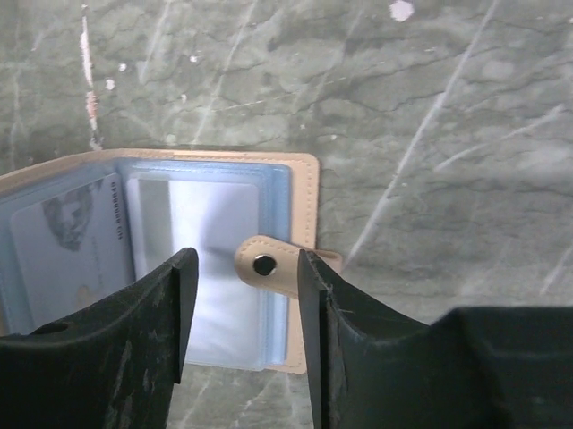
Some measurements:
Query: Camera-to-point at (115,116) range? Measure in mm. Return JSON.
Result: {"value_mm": 154}
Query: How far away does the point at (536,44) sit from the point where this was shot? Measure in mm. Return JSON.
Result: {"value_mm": 136}
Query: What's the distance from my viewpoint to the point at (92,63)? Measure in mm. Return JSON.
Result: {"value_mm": 147}
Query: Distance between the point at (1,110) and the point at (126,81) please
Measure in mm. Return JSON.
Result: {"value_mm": 59}
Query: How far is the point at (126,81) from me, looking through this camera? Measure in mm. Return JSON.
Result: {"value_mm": 149}
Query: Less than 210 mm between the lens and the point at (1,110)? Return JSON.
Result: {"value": true}
